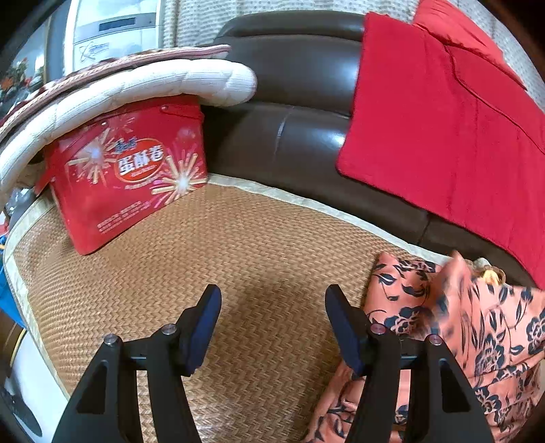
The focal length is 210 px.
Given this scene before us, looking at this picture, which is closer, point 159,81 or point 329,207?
point 159,81

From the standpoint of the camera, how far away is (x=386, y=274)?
0.234m

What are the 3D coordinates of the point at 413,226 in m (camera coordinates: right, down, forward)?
(0.297, -0.019, 0.373)

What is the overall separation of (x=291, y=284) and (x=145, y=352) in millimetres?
200

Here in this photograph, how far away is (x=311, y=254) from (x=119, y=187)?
0.315 metres

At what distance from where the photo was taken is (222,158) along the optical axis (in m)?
0.460

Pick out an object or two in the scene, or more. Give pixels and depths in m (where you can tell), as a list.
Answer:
- woven mat [238,259]: 0.273 m
- red cloth [442,136]
- white padded cushion [136,88]: 0.195 m
- red snack box [129,170]: 0.267 m

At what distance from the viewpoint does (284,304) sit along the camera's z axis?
0.739ft

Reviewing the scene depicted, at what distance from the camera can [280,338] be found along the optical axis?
19.4cm

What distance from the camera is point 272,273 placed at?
0.259 m

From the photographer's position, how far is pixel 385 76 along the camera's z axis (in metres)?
0.319

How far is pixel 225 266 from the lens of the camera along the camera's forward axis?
0.262 m

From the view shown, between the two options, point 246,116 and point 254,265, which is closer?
point 254,265

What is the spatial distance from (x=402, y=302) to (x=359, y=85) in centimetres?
42.6

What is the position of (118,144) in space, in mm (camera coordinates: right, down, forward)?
(-236, -138, 234)

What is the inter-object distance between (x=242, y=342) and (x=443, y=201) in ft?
1.465

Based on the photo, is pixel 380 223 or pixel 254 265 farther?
pixel 380 223

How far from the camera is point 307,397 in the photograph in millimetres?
147
